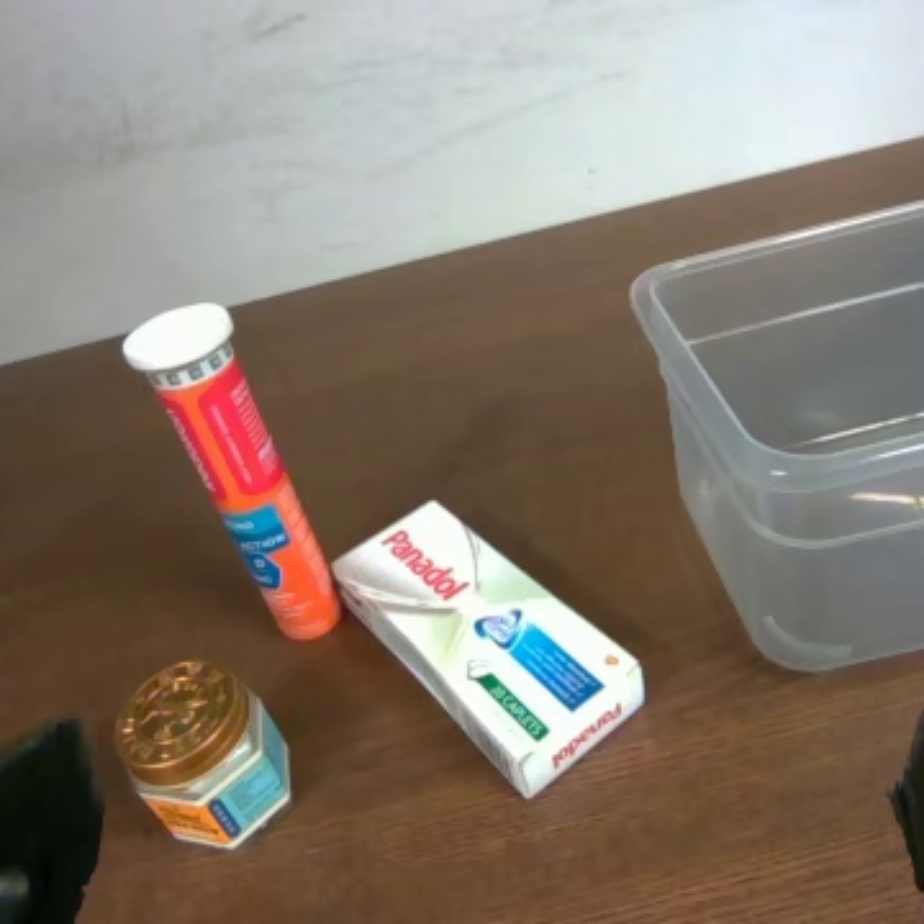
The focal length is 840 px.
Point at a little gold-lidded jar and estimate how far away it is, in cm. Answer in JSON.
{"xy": [201, 743], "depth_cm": 24.3}
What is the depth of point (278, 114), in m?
0.554
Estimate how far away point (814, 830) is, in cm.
23.8
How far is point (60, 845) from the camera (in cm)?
8.8
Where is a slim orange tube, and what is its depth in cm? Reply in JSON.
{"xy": [178, 347], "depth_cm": 25.5}
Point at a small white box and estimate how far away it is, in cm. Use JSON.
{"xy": [532, 678], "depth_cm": 26.7}
